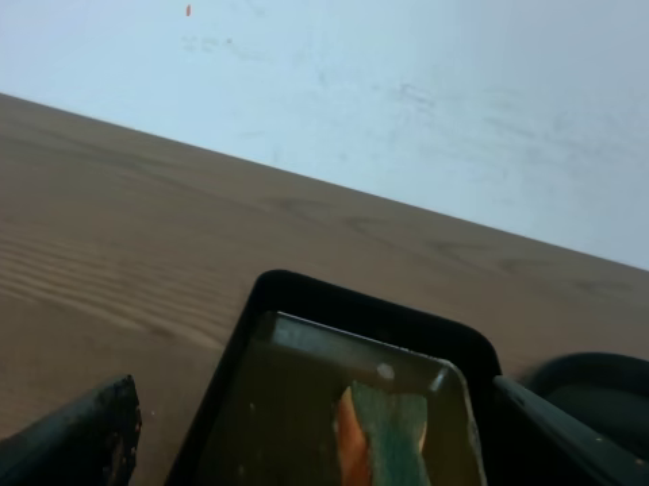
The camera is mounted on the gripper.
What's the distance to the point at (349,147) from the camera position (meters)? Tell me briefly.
In this image, the depth of the point at (349,147) is roughly 0.589 meters.
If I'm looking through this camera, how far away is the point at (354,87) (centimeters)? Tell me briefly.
The distance between the lens and the point at (354,87) is 54.7 centimeters.
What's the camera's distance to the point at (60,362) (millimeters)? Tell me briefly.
The depth of the point at (60,362) is 267 millimeters.
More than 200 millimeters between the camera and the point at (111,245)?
Yes.
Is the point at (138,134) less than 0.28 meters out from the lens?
No.
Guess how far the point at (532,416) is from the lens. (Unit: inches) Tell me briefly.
Looking through the camera, the point at (532,416) is about 3.1 inches away.
